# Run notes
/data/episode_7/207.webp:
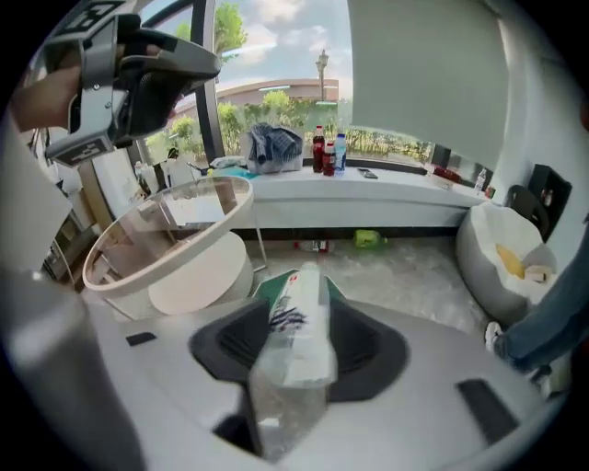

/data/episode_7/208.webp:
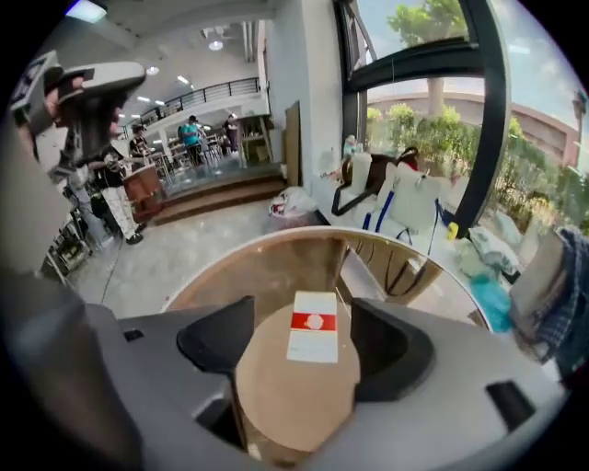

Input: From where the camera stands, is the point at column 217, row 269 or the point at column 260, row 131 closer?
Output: The point at column 217, row 269.
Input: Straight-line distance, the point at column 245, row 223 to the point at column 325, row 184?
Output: 32.6 inches.
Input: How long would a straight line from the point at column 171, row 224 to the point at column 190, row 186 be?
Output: 26.0 inches.
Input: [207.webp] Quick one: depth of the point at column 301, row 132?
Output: 25.6 inches.
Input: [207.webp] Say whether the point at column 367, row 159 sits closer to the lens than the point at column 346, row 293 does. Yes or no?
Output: No.
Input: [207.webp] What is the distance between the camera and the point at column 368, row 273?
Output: 25.3 inches.
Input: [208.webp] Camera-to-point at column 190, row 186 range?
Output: 65.8 inches.
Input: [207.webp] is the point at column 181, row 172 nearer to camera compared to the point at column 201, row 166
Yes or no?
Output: Yes.
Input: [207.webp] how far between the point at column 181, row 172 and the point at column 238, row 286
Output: 28.5 inches.
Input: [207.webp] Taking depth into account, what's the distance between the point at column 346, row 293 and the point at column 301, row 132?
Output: 33.1 inches.
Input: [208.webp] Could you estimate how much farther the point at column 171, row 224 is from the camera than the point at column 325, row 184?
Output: 19.2 inches.
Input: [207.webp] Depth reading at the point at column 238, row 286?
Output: 17.6 inches.
